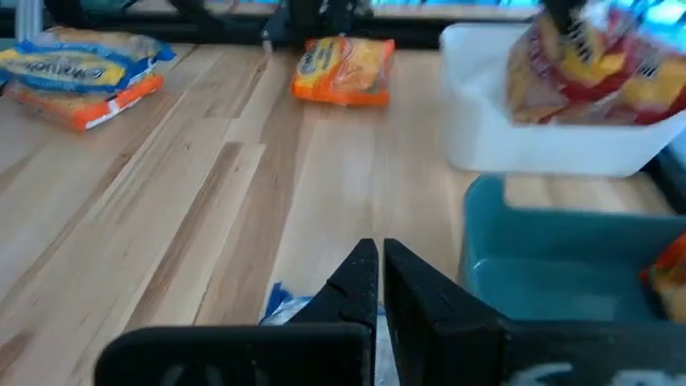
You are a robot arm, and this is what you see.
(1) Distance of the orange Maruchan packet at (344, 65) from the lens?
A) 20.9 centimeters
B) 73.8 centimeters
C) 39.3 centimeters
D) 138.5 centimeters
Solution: C)
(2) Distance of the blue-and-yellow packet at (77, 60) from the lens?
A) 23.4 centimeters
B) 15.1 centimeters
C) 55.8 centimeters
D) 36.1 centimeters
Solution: D)
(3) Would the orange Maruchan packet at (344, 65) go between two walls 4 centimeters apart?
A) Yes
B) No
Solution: B)
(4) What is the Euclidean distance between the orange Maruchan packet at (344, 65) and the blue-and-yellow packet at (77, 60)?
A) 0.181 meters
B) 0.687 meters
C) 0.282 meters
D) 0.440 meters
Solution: C)
